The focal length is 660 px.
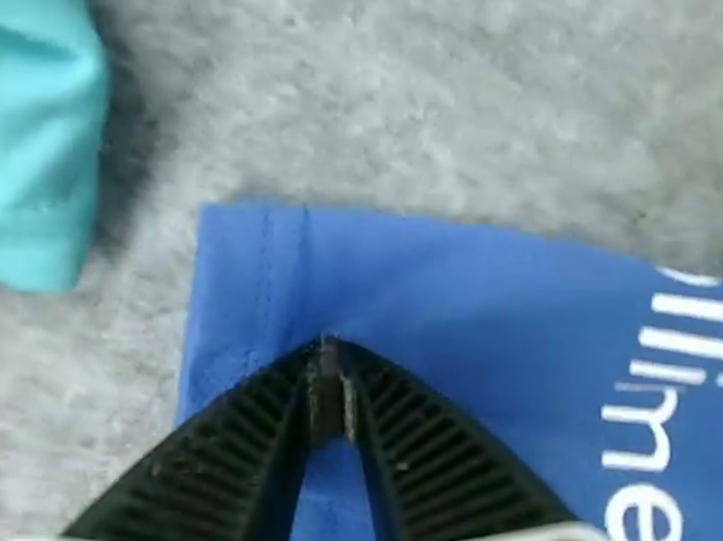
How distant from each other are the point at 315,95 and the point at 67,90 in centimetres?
3.8

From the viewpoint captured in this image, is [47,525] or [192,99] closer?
[192,99]

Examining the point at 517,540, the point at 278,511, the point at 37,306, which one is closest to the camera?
the point at 517,540

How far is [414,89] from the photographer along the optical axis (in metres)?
0.11

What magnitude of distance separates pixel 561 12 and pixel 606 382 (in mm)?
63

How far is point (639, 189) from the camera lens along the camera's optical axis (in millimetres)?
112

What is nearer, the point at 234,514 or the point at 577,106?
the point at 234,514

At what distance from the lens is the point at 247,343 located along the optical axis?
0.12 m

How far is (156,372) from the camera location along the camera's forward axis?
0.12 metres

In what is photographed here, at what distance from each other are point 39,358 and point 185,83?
5.8cm

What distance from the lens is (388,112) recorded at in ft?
0.36

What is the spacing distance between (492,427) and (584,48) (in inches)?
2.62

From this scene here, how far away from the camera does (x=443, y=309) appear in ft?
0.38

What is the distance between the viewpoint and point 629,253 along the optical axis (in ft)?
0.38

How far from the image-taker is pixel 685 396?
0.12 metres

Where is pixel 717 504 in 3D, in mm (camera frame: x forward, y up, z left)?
(119, -41, -63)

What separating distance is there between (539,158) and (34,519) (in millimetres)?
120

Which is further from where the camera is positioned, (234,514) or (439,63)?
(439,63)

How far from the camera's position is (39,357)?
0.12 meters

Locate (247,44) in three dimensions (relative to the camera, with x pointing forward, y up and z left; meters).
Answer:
(0.106, 0.037, 0.019)

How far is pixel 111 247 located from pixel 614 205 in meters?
0.09

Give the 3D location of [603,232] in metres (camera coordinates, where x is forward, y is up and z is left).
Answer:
(0.114, 0.007, -0.042)

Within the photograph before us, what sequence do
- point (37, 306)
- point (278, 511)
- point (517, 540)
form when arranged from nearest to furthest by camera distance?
point (517, 540) → point (278, 511) → point (37, 306)
